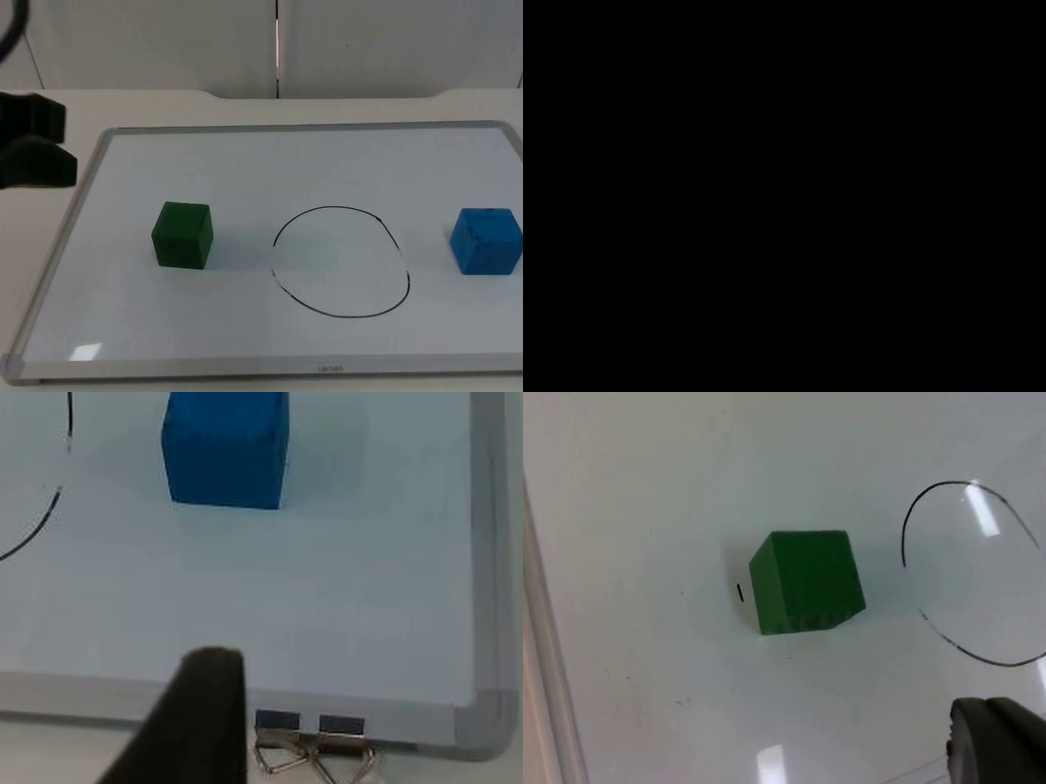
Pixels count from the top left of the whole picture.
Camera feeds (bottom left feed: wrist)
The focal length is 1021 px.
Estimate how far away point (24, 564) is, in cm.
45.9
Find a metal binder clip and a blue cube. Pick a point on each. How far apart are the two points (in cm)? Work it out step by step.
Metal binder clip: at (315, 759), depth ≈ 39.7 cm
Blue cube: at (226, 431), depth ≈ 43.6 cm
Gap in the image plane ≈ 13.2 cm
Depth gap = 43.6 - 39.7 = 3.9 cm
Total distance = sqrt(gap in the image plane^2 + depth gap^2) = sqrt(13.2^2 + 3.9^2) = 13.8 cm
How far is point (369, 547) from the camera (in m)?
0.456
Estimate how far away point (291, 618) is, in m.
0.434
